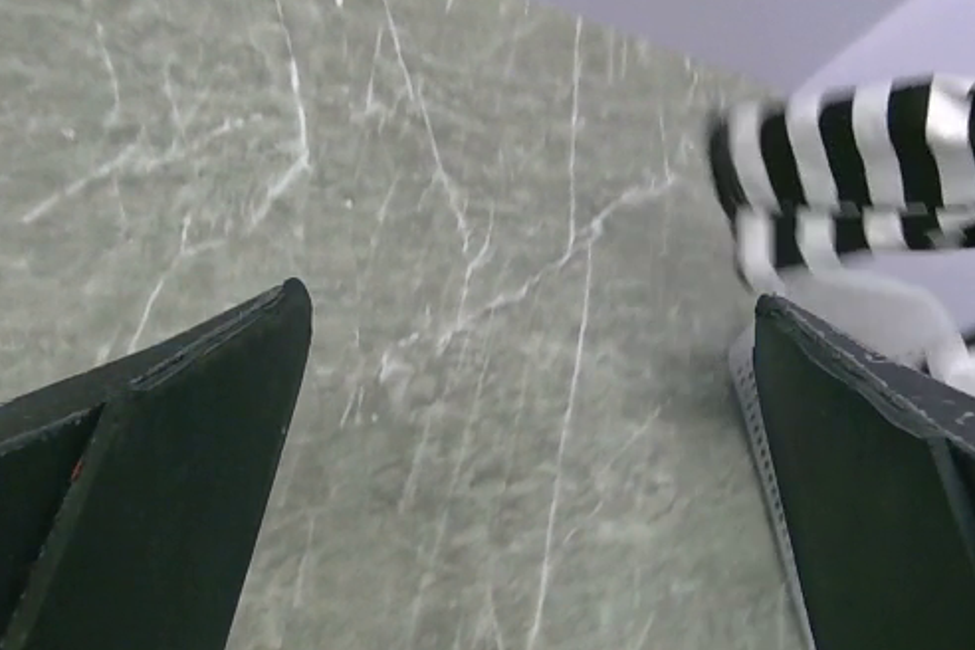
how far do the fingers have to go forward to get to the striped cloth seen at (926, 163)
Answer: roughly 210mm
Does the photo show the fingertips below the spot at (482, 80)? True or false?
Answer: true
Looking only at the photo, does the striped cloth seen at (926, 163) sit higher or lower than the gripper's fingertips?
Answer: higher
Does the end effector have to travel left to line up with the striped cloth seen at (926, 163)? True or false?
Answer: false
